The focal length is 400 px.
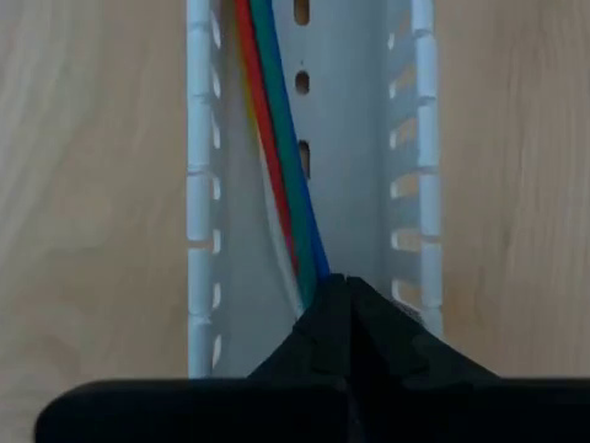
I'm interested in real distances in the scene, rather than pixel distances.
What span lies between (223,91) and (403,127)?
5.9cm

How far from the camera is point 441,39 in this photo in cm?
13.1

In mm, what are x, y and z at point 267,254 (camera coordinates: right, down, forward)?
(-9, 10, 127)

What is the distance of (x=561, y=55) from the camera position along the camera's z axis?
13.1 centimetres

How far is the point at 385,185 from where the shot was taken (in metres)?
0.128

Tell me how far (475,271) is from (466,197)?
2.5 centimetres

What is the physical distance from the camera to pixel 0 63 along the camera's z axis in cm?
13.1

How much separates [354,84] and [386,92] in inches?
0.43

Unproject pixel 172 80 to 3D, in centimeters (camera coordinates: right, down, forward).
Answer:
(-3.9, -4.6, 13.1)

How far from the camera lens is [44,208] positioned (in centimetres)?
13.0

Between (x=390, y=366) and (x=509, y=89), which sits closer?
(x=390, y=366)

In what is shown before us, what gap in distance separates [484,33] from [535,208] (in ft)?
0.202

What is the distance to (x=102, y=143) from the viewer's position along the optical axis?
0.428ft

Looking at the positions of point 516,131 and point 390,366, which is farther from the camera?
point 516,131

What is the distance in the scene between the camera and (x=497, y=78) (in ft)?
0.431

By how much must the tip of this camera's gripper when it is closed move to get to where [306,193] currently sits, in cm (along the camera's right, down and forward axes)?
(-1.2, -2.8, 1.3)

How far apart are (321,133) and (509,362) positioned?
0.098 meters

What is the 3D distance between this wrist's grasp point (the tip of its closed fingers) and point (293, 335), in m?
0.041

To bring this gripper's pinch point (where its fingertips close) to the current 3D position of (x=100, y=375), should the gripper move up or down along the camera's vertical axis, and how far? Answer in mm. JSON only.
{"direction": "down", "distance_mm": 29}

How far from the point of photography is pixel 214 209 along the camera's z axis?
0.404 ft

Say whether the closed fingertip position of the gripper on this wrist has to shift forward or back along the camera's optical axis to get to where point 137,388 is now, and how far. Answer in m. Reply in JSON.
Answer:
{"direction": "back", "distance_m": 0.073}

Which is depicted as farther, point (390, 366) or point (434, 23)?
point (434, 23)

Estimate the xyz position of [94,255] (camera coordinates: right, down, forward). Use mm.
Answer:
(-64, 11, 129)

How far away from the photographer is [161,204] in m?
0.130

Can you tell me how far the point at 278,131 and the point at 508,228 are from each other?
0.082 metres
